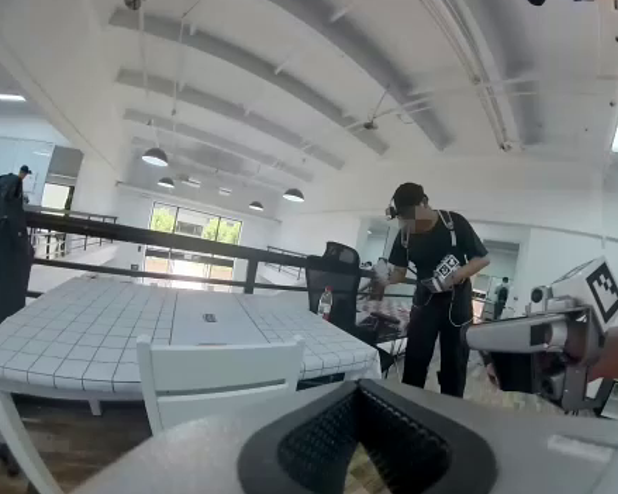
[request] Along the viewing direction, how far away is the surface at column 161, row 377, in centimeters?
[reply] It's roughly 35.9cm from the lens.
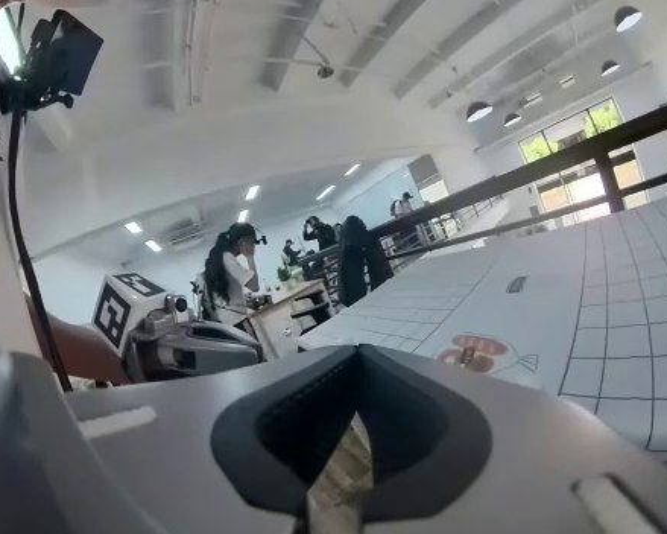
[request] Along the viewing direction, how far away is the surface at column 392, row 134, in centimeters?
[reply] It's roughly 385.6cm from the lens.
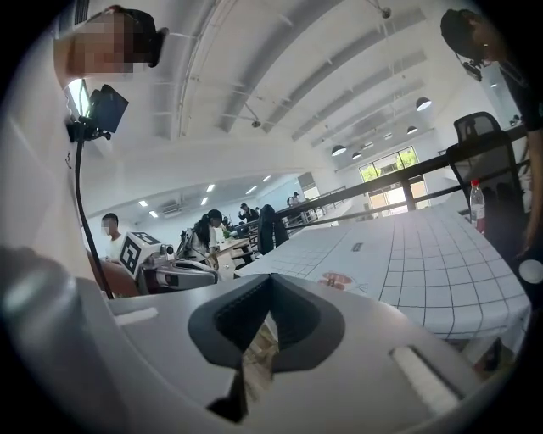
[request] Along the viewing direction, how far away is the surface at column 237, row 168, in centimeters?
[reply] It's roughly 328.8cm from the lens.
